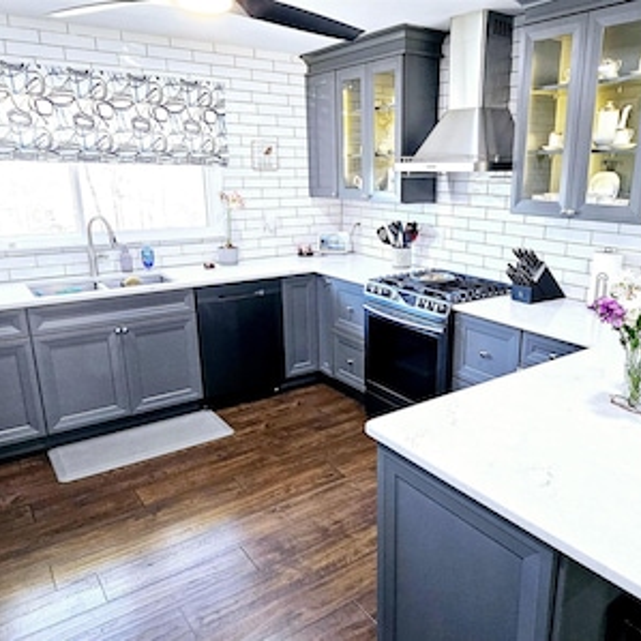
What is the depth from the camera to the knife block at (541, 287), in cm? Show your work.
Edges: (512, 299), (557, 281)
Real size across the line of sight ≈ 25.4 cm
Apparent size = √((557 − 512)² + (299 − 281)²) = 48 px
Focal length ≈ 560 px
Depth = focal length × real size / apparent size = 560 × 25.4 / 48 = 296.3 cm
